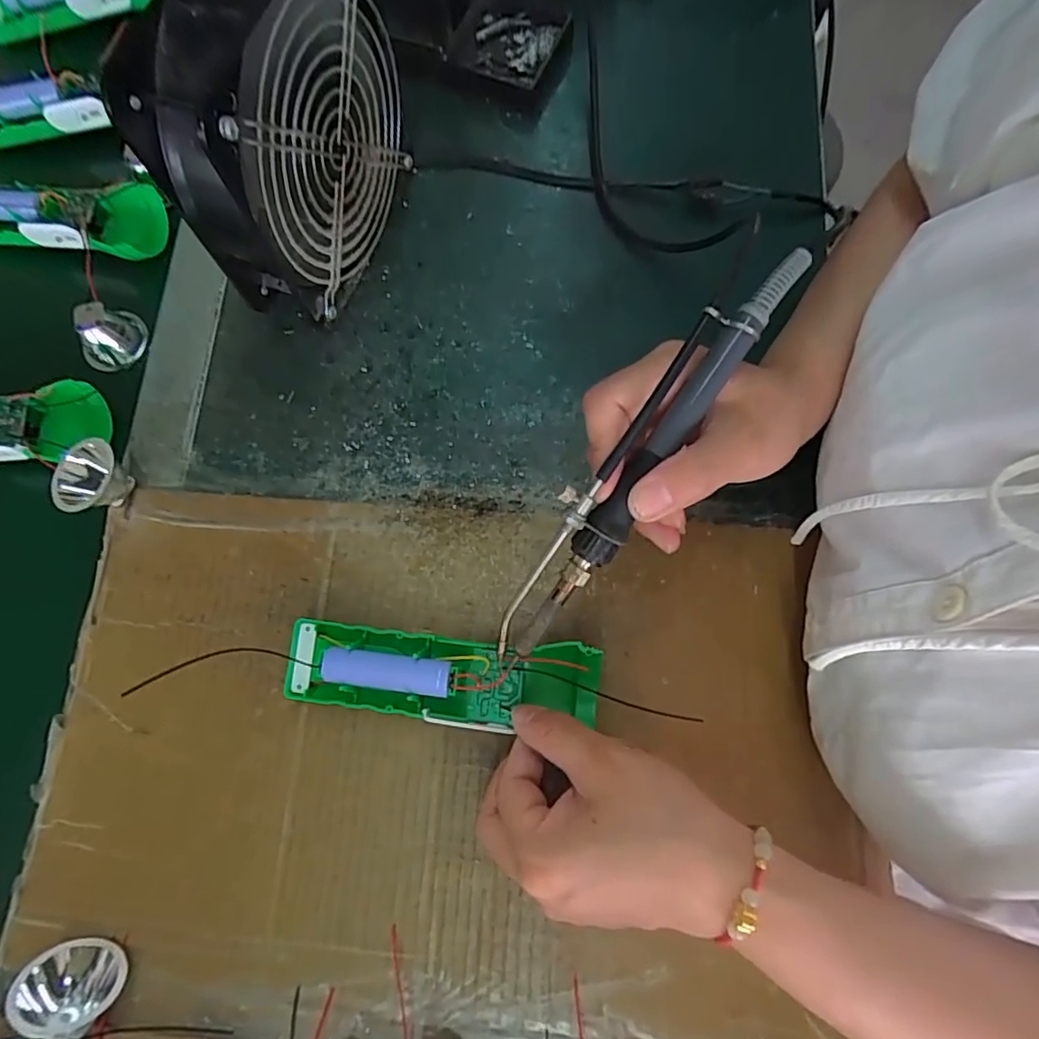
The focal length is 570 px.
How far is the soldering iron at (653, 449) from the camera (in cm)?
23.6
